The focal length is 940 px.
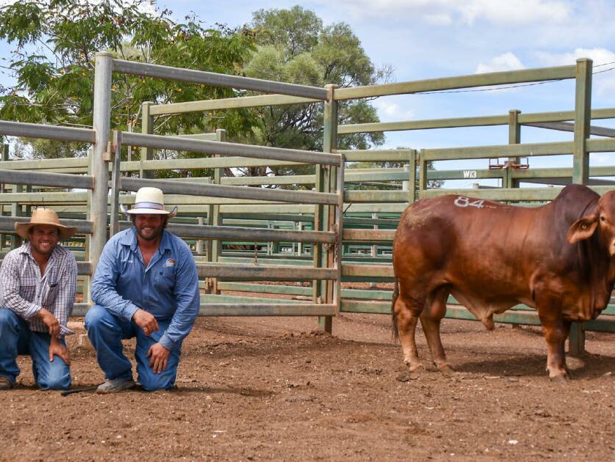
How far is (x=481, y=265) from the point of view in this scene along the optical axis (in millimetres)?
6440

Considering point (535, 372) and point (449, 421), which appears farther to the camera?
point (535, 372)

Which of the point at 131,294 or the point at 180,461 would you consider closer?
the point at 180,461

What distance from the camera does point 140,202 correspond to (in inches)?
216

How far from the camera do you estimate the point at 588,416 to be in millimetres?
4965

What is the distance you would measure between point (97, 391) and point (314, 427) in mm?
1461

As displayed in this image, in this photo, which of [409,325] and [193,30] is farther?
[193,30]

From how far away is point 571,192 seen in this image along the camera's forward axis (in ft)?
20.6

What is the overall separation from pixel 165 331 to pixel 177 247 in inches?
20.3

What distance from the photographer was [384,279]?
968cm

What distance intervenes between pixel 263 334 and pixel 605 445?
5.15 m

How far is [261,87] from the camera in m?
7.74

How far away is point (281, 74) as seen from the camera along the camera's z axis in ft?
126

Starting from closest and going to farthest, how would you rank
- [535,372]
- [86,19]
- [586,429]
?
1. [586,429]
2. [535,372]
3. [86,19]

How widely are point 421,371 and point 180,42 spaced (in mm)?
12540

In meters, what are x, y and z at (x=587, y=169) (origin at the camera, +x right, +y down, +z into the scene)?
(2.10, -0.46, 7.08)

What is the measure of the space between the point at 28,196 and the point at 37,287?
4478 mm

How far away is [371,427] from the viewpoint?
179 inches

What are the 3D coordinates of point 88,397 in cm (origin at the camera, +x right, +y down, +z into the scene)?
(-121, 92, 515)

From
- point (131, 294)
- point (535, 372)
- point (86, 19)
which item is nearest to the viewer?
point (131, 294)

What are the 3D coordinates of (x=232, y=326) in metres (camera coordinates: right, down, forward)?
(-0.78, 0.99, 9.65)

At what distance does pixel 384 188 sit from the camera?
19443mm

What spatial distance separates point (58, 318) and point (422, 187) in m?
4.06
